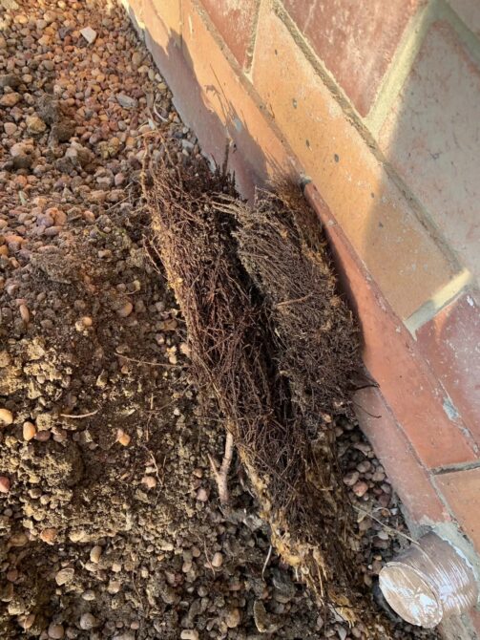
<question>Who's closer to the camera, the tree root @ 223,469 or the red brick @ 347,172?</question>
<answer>red brick</answer>
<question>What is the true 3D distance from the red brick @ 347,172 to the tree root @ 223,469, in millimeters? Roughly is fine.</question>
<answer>263</answer>
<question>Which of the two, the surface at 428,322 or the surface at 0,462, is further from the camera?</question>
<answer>surface at 0,462</answer>
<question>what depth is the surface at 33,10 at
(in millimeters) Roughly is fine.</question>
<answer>878</answer>
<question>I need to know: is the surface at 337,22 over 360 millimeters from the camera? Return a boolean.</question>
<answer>true</answer>
